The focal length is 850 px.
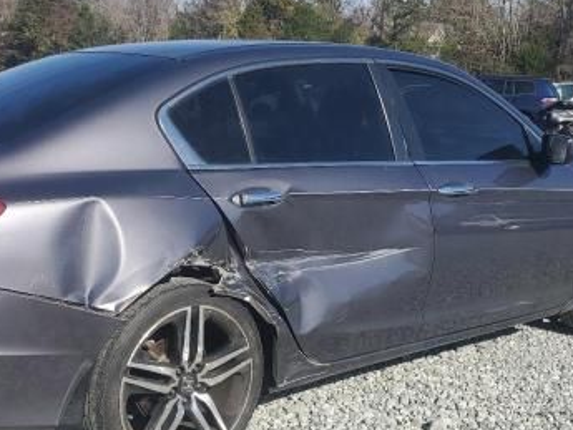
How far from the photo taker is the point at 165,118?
306cm

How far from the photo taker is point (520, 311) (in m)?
4.38

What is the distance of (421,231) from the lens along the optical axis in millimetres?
3730

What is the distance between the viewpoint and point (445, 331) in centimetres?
400

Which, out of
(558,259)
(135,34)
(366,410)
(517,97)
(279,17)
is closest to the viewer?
(366,410)

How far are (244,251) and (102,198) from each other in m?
0.61

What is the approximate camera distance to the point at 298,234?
3.28m

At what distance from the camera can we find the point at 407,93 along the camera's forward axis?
3961 mm

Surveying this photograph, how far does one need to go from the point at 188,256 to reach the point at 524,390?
6.66ft

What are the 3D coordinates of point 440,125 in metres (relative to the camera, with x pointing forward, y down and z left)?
(4.07, -0.42, -0.72)

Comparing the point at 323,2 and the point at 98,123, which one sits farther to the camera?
the point at 323,2

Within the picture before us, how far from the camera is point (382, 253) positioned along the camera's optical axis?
358 centimetres

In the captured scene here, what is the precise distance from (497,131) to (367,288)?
1.32 metres

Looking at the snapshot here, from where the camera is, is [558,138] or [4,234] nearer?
[4,234]

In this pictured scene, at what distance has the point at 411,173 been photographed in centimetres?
376

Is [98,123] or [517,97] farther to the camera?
[517,97]

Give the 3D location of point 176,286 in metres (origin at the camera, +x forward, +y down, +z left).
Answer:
(2.93, 0.25, 0.38)

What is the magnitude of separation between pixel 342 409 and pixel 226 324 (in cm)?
93

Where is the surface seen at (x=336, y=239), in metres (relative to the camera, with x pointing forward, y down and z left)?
(3.41, 0.10, -0.20)

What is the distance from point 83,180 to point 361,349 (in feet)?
4.82

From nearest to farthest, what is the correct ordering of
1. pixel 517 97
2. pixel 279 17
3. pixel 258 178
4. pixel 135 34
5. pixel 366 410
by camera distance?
pixel 258 178 → pixel 366 410 → pixel 517 97 → pixel 279 17 → pixel 135 34

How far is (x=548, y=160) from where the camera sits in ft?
14.4

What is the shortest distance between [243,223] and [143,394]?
0.71 metres
